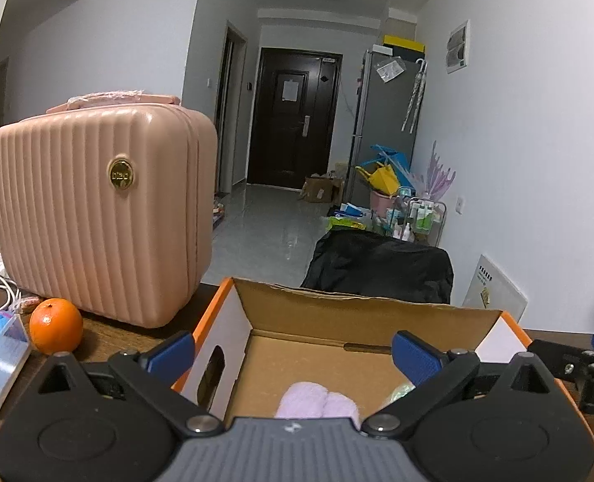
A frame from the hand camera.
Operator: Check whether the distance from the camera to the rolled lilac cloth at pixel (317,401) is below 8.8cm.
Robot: no
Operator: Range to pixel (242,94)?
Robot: 372.6cm
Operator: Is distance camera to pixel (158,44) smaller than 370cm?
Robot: yes
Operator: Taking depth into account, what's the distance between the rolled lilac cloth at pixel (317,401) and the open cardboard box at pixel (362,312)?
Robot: 13.6cm
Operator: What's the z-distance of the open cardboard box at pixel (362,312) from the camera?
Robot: 31.6cm
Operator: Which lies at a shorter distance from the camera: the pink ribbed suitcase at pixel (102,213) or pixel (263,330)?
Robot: the pink ribbed suitcase at pixel (102,213)
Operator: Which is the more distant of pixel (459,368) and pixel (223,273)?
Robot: pixel (223,273)
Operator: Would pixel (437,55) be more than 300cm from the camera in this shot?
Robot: no
